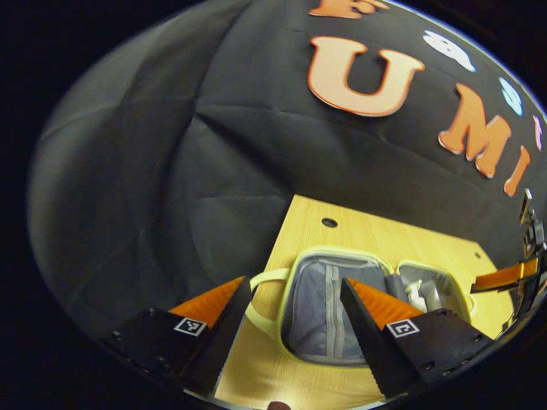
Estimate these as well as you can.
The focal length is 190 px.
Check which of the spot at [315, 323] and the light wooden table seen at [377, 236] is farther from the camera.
light wooden table seen at [377, 236]
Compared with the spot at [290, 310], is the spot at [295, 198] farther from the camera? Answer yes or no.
Yes.
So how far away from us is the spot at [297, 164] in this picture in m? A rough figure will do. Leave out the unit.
0.64
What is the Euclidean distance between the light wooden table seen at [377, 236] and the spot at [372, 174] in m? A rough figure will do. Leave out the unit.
0.26
